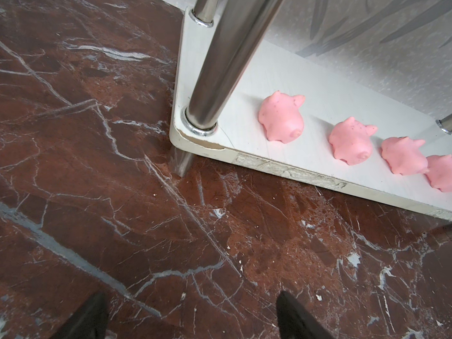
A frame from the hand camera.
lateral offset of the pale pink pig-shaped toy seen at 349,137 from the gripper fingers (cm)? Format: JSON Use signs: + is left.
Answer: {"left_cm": -15.0}
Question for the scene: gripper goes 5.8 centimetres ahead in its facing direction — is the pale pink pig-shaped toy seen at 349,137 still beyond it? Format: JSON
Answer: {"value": true}
